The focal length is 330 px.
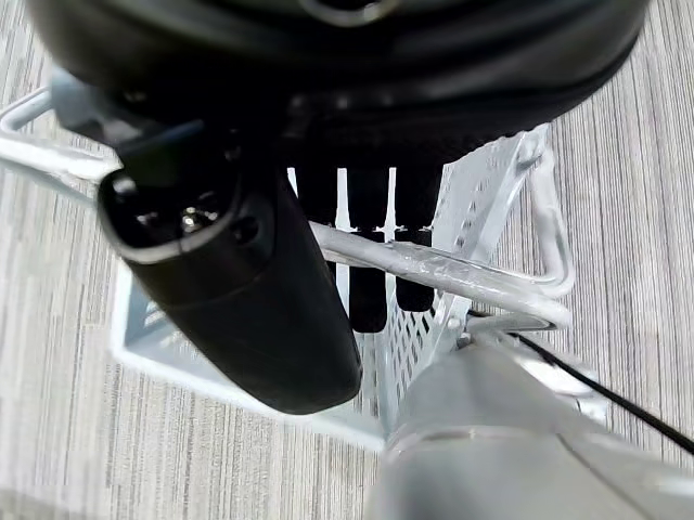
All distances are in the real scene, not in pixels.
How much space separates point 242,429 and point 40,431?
0.615 m

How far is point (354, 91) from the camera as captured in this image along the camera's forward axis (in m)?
0.055

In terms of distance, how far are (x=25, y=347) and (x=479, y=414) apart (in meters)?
1.221

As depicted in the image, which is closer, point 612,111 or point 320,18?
point 320,18

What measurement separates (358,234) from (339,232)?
1.4 cm

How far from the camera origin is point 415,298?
124 millimetres

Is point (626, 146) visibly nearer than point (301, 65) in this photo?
No

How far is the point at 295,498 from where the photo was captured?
64.8 centimetres

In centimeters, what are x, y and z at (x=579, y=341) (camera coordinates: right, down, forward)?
(39.5, 12.3, 55.1)

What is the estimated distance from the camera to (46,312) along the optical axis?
35.56 inches

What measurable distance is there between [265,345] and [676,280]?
72.0 cm

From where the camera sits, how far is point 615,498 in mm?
126

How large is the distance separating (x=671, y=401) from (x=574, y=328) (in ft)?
0.568

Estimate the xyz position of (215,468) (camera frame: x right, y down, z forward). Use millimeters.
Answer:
(-282, 432, 705)

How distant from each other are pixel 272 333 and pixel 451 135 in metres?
0.055

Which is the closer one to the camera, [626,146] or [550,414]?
[550,414]

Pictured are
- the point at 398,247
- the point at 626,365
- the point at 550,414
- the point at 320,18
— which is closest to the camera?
the point at 320,18

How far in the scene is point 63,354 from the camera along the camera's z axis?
0.868 metres

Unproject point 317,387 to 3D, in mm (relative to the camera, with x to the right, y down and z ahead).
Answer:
(-7, 31, 85)

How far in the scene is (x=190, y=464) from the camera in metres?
0.723

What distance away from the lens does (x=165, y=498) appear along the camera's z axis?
728mm

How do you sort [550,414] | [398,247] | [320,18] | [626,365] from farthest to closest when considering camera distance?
[626,365]
[550,414]
[398,247]
[320,18]

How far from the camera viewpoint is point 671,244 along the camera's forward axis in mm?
533
